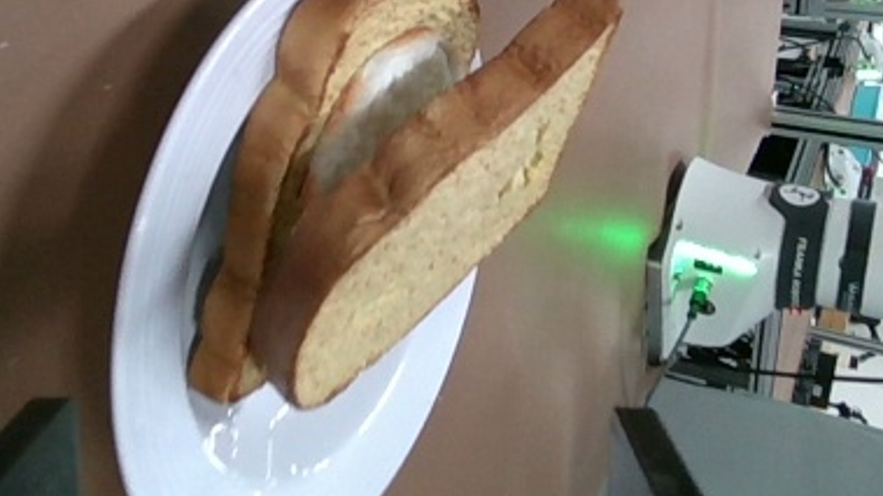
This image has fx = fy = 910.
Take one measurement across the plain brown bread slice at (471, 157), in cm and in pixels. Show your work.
True size ≈ 15.2 cm
Endpoints: (260, 362), (621, 12)
Apparent size = √((621 - 260)² + (362 - 12)²) = 503 px
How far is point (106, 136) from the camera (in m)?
0.25
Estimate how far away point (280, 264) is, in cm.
24.3
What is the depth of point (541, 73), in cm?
27.0
